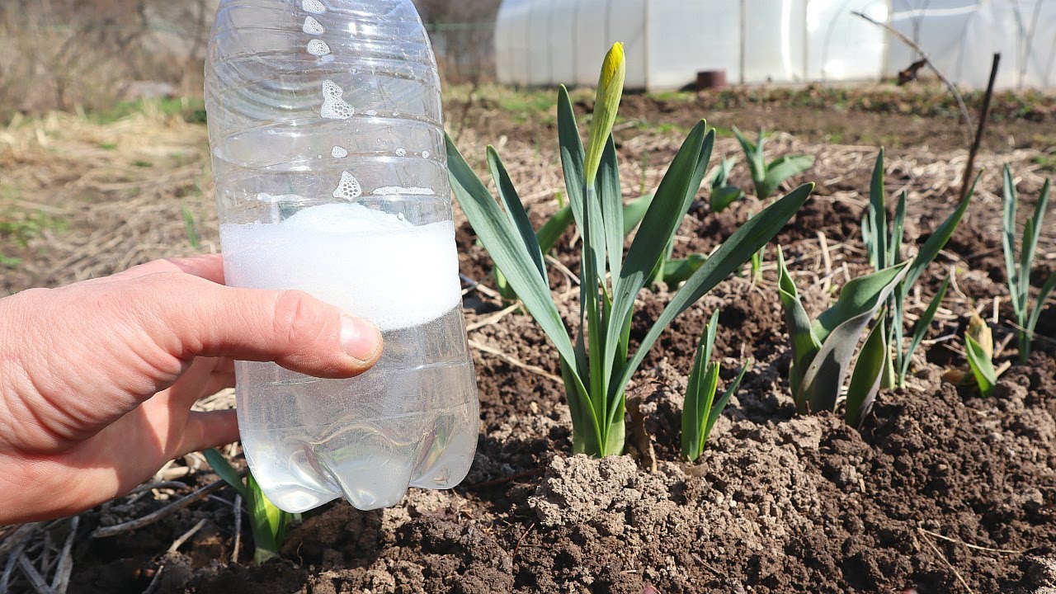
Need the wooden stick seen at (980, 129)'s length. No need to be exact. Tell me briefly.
Approximately 16 cm.
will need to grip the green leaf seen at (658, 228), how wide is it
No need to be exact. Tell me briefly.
The green leaf seen at (658, 228): about 2 cm.
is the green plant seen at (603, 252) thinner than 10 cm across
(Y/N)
N
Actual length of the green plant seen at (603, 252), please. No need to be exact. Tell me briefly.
It comes to about 27 cm.
